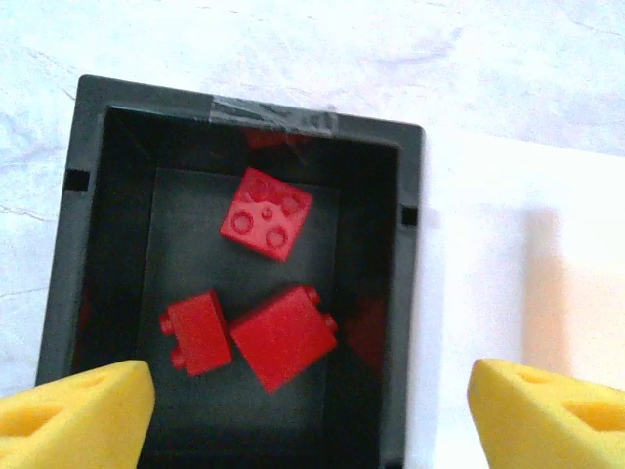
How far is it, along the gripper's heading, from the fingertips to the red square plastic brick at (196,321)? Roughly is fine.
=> 6 centimetres.
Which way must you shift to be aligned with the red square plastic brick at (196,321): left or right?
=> Left.
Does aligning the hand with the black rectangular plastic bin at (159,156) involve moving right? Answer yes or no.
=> No.
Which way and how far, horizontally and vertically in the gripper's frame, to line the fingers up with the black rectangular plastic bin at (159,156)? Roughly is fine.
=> Left by 7 centimetres, up by 3 centimetres.
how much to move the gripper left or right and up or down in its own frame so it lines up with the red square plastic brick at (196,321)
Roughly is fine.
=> Left by 5 centimetres, down by 3 centimetres.
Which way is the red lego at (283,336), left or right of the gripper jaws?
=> Left.
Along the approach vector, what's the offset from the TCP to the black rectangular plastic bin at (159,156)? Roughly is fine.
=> 10 centimetres.
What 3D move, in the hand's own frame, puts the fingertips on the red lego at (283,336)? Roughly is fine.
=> Left by 1 centimetre, down by 4 centimetres, forward by 7 centimetres.
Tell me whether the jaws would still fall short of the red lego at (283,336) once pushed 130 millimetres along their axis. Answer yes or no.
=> No.
